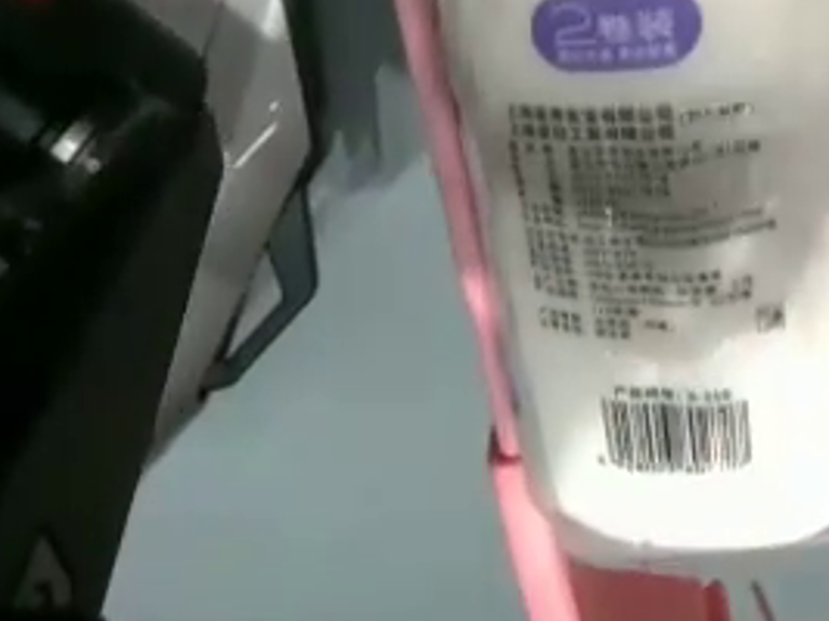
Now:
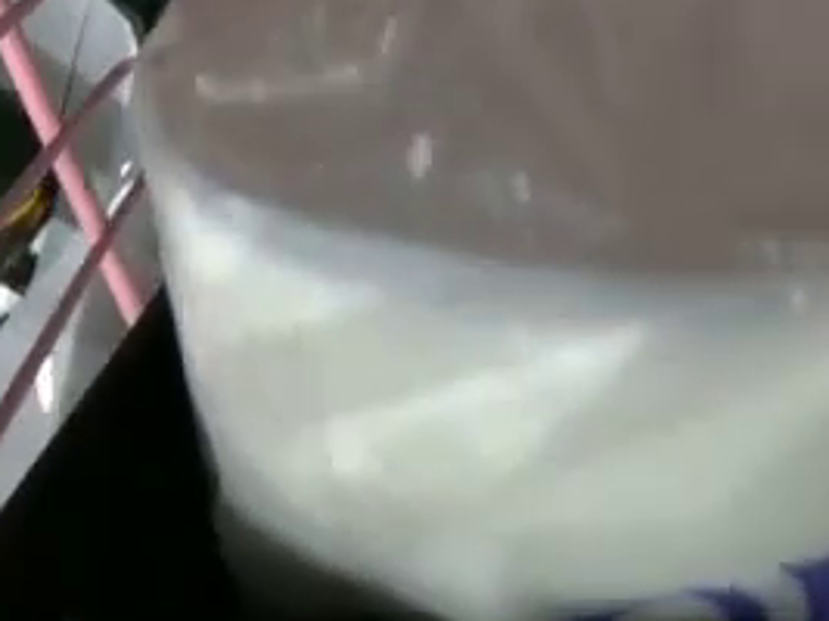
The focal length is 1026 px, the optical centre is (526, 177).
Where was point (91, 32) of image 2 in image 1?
out of view
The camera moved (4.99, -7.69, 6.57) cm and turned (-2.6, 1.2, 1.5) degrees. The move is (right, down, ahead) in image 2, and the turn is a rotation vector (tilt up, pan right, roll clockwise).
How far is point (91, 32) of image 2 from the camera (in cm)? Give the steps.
Same point in image 1: out of view, so can't triangulate
Depth ≈ 61.6 cm
